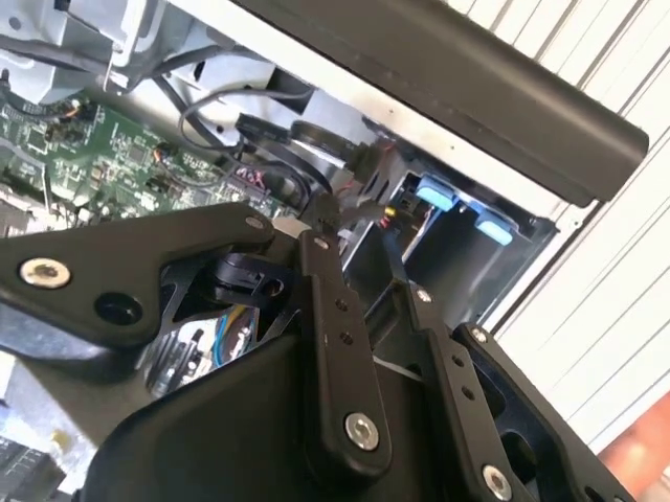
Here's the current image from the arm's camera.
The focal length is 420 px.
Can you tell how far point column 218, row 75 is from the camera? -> 8.7 in.
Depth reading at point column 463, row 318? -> 8.6 in.
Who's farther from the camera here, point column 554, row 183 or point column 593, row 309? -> Point column 593, row 309.
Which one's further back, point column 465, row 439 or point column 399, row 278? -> Point column 399, row 278.
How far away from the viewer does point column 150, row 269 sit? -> 3.0 in.
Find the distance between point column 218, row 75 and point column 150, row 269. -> 7.0 in.
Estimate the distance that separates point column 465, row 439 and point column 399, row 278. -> 2.4 in.
